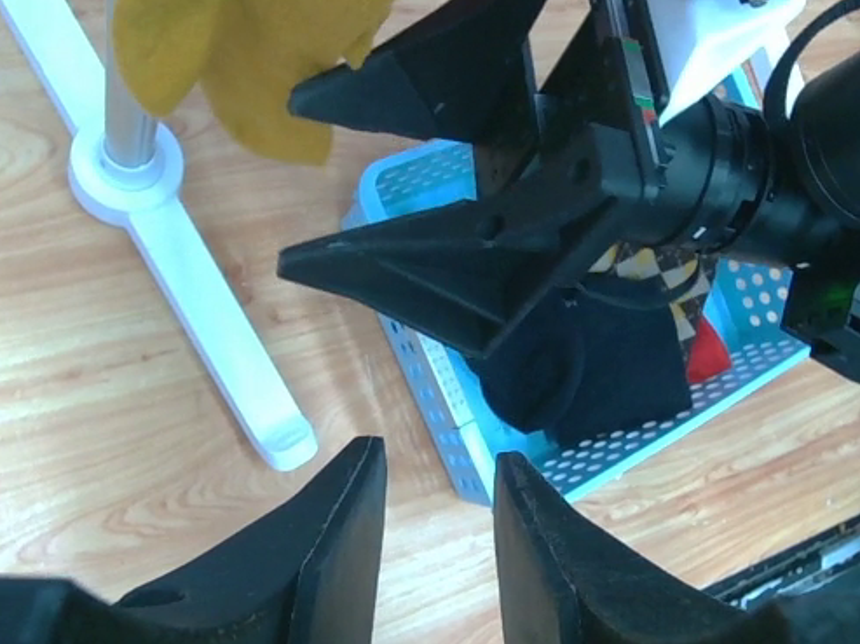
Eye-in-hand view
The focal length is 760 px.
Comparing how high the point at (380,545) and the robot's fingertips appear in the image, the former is lower.
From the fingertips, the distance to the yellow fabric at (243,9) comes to 17.7 centimeters.
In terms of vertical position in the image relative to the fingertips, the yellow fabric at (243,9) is further up.
